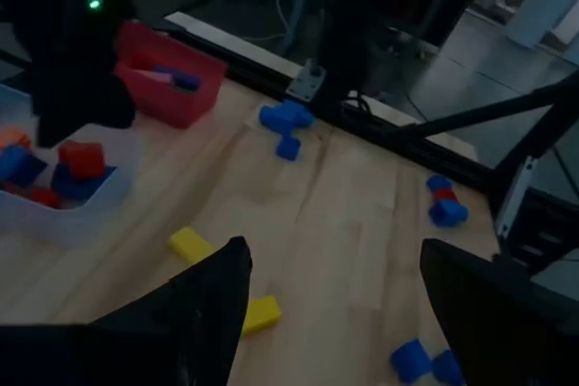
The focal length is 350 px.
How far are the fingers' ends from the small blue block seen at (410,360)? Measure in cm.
29.5 centimeters
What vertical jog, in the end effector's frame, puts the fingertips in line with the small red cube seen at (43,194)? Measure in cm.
5.7 centimeters down
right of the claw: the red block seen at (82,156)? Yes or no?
no
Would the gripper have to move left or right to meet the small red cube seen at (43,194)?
left
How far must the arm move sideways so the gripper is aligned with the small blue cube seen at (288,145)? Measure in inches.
1.7 inches left
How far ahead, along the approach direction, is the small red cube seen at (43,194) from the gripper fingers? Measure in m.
0.215 meters
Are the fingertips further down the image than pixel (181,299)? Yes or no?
no
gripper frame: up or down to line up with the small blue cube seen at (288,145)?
down
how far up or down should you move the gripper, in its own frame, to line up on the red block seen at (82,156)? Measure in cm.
2.6 centimeters down
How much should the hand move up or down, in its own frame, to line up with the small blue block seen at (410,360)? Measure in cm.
22.0 centimeters down
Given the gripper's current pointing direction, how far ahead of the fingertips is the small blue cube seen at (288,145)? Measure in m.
0.440 meters
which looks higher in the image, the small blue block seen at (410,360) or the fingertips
the fingertips
